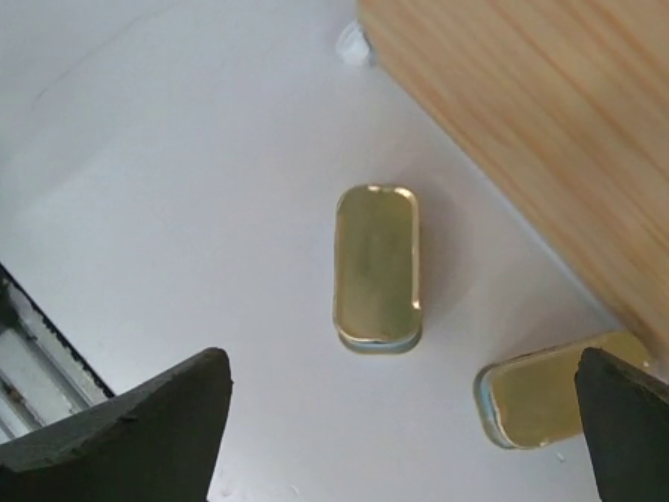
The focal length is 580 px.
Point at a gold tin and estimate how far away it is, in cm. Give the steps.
Position in the image: (377, 306)
Edge pixels: (377, 185), (377, 352)
Span in pixels = 352 - 185 = 167 px
Physical span ≈ 10.0 cm
Depth = focal length · physical span / span in pixels = 580 · 10.0 / 167 = 34.7 cm
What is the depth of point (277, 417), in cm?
37.2
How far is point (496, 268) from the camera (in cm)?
39.3
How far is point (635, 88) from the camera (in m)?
0.226
